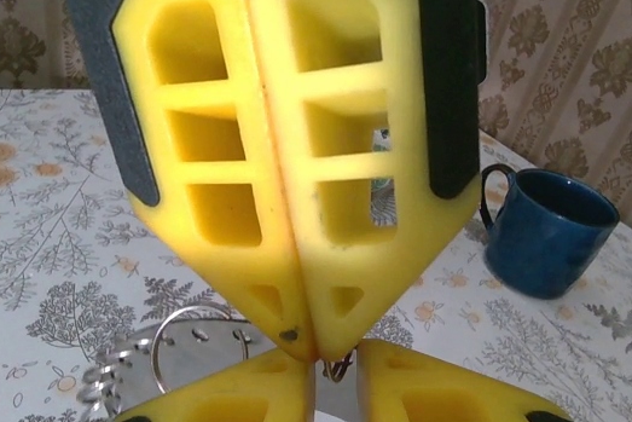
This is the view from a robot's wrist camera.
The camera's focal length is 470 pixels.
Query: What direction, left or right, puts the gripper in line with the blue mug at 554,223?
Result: It's right for the blue mug at 554,223.
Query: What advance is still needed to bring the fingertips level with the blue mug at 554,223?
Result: I'd say 250 millimetres.
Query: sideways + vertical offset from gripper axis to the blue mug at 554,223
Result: Shift 176 millimetres to the right and 112 millimetres down.
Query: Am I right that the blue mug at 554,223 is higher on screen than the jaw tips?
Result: Yes.
